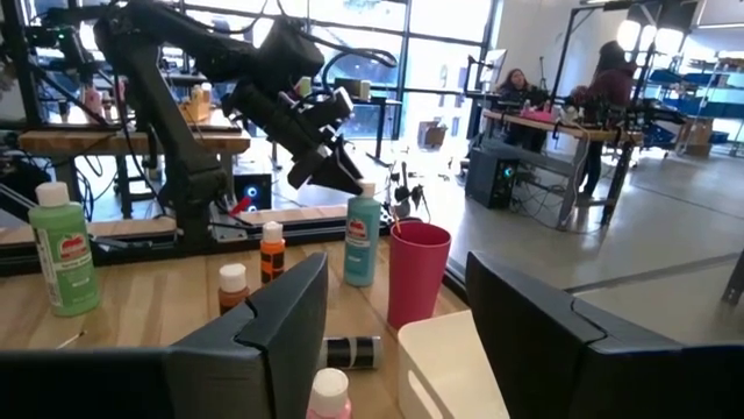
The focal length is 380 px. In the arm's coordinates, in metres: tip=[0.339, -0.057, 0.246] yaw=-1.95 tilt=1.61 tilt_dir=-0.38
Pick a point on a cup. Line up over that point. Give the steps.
Cup: at (416, 233)
Going straight down, the gripper lands: below the image
Gap right in the image ≈ 0.059 m
Gap up in the image ≈ 0.369 m
Image right, in the arm's axes = (cos(yaw), sin(yaw)) = (cos(-1.95), sin(-1.95)) = (-0.370, -0.929)
Image up, in the arm's axes = (-sin(yaw), cos(yaw)) = (0.929, -0.370)
Move = gap right × image right + gap up × image up = 0.059 × (-0.370, -0.929) + 0.369 × (0.929, -0.370) = (0.321, -0.191) m
Target = tip + move = (0.339, -0.057) + (0.321, -0.191) = (0.660, -0.248) m
Length of the move = √(0.321² + (-0.191)²) = 0.374 m
Lined up to begin with (within 0.02 m)? 0.374 ≥ 0.02, so no
